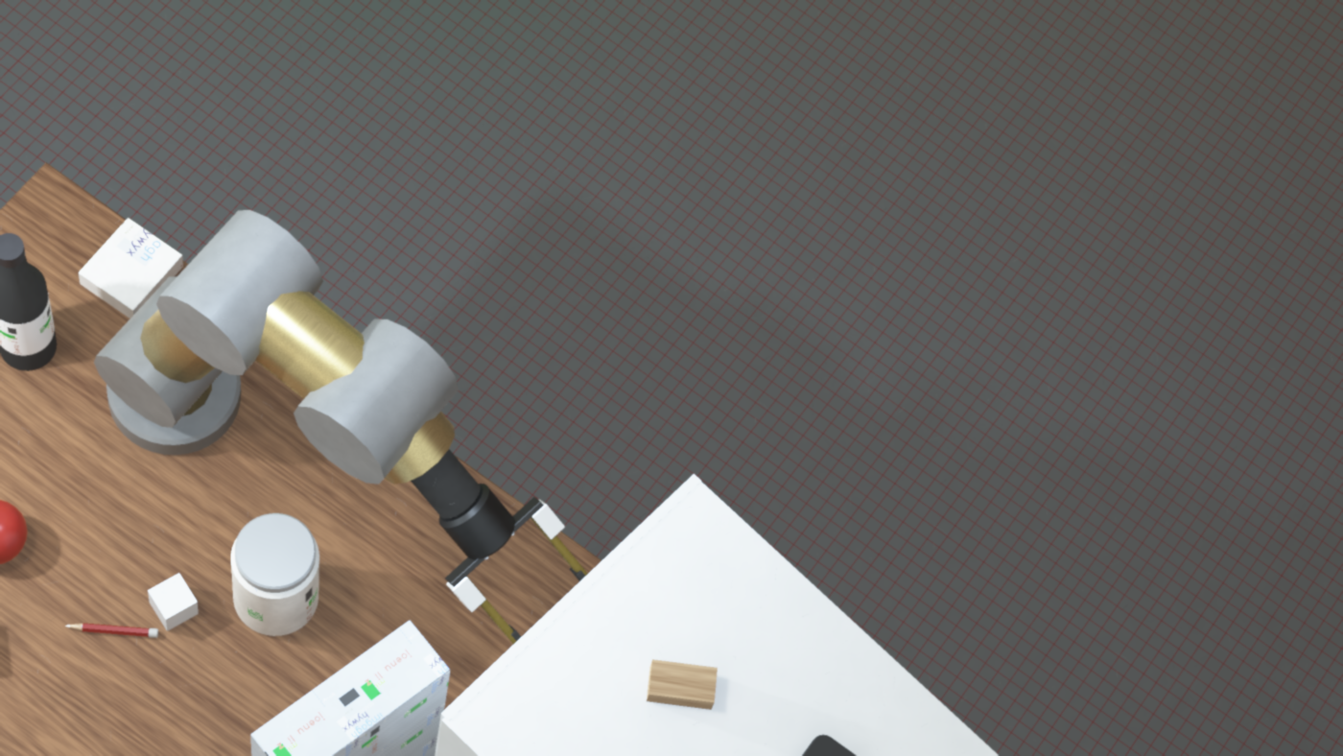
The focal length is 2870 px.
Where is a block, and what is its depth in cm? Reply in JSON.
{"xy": [173, 602], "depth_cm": 289.8}
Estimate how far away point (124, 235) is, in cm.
306.7
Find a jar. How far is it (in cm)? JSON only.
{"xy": [275, 575], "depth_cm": 281.6}
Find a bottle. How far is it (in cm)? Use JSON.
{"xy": [23, 309], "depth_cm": 289.4}
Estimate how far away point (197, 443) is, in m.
2.985
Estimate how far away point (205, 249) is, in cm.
266.0
